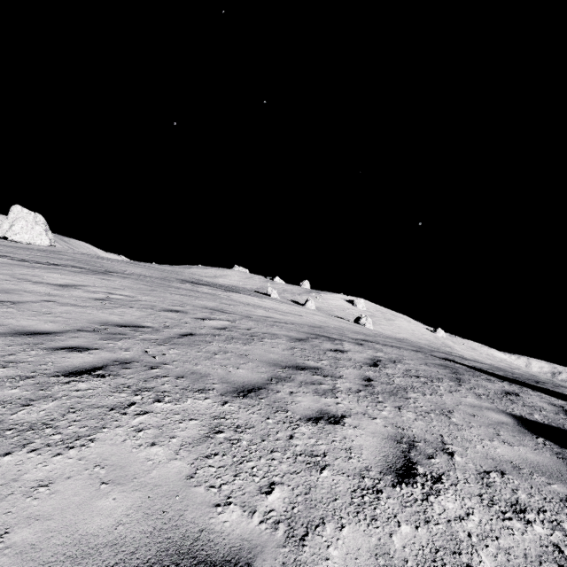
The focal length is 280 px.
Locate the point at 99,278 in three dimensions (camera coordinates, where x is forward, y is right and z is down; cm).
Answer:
(1259, -816, -22)

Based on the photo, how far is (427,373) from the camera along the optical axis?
7.17 m

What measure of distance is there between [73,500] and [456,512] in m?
3.07

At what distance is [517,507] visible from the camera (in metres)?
2.67

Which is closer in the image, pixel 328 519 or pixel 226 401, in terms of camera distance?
pixel 328 519

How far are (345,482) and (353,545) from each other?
1.92 feet

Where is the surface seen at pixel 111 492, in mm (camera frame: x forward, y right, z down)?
(2102, -1277, 1547)

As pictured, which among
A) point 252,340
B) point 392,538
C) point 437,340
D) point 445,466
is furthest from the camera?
point 437,340

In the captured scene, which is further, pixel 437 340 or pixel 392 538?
pixel 437 340

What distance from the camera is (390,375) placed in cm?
634

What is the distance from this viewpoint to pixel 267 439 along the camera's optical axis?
9.86 ft

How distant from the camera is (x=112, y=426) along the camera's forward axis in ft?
9.20

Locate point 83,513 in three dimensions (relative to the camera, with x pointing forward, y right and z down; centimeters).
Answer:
(191, -135, 155)

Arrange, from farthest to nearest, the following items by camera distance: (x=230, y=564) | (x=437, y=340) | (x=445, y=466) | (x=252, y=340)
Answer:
1. (x=437, y=340)
2. (x=252, y=340)
3. (x=445, y=466)
4. (x=230, y=564)

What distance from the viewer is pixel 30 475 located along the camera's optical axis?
2.13 m

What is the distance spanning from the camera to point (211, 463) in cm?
254

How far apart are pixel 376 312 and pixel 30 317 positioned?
78138mm

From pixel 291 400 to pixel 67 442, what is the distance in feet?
8.28

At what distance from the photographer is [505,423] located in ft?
15.6

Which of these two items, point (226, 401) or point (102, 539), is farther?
point (226, 401)

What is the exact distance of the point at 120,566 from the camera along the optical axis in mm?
1649

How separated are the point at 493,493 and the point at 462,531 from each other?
2.66ft

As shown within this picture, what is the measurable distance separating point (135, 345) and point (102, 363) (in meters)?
1.12
